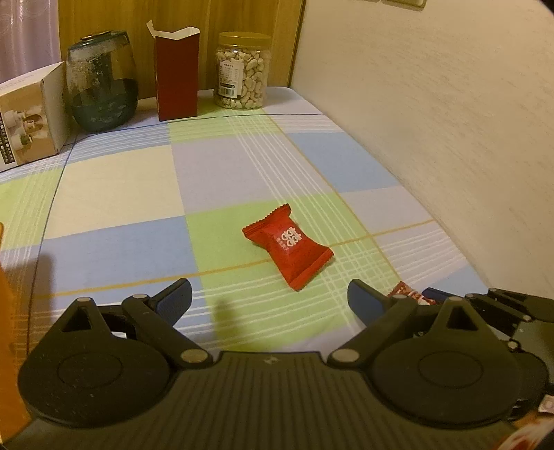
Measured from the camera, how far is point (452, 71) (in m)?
0.213

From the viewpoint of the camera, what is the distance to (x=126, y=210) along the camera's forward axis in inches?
9.54

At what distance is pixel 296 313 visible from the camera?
19.1 centimetres

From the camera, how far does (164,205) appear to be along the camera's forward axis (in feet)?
0.835

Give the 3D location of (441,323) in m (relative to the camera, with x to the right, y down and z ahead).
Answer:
(0.056, 0.034, 0.066)

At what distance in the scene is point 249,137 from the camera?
14.44 inches

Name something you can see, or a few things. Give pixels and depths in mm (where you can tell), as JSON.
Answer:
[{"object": "red snack packet", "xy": [289, 251], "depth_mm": 208}, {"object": "white box", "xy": [29, 118]}, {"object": "open red carton", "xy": [177, 78], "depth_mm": 336}, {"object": "pale wall", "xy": [450, 138], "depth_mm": 248}, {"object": "dark glass jar", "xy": [100, 83]}]

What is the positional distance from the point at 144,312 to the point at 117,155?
0.305 m

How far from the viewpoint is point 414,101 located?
0.928 ft

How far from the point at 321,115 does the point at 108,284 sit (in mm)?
445

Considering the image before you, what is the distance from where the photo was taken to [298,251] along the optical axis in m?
0.208

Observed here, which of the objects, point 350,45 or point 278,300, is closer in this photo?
point 278,300

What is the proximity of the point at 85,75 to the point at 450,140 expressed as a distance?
0.515 meters

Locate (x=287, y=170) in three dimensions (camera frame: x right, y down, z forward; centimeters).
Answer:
(2.3, -6.0, 32.0)

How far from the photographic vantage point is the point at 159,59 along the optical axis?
302mm

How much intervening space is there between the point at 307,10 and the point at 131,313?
60.2 centimetres

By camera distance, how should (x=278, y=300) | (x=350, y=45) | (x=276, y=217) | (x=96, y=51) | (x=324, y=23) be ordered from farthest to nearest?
(x=324, y=23), (x=350, y=45), (x=96, y=51), (x=276, y=217), (x=278, y=300)

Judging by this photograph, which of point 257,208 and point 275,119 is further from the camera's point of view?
point 275,119
